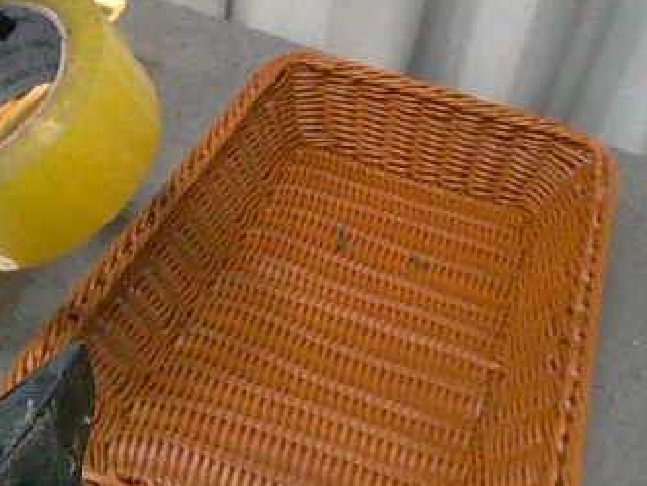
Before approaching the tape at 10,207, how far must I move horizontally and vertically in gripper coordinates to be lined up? The in-plane displacement from the gripper axis to the tape at 10,207 amounts to 123 mm to the left and 71 mm down.
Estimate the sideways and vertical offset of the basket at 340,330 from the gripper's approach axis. Go 8 mm to the left and 219 mm down.
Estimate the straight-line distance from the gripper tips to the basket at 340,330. Around 343 mm, I'd say.
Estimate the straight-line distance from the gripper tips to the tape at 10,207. Around 209 mm, I'd say.
